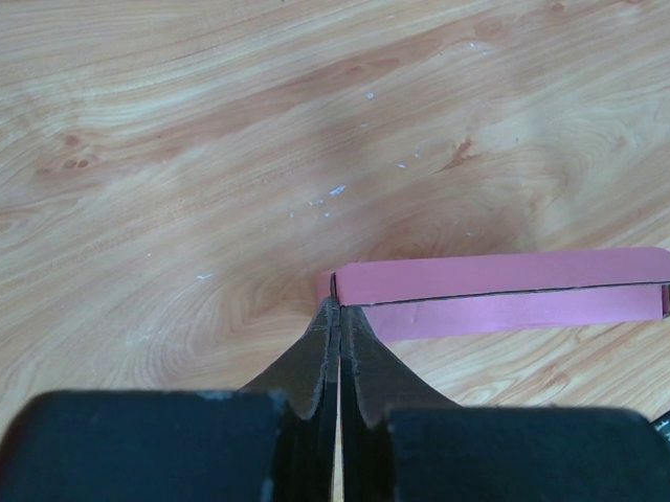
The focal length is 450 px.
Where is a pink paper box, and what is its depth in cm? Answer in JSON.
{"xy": [436, 297], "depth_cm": 14.2}
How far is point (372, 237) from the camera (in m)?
0.24
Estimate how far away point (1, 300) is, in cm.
19.7
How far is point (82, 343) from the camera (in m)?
0.20
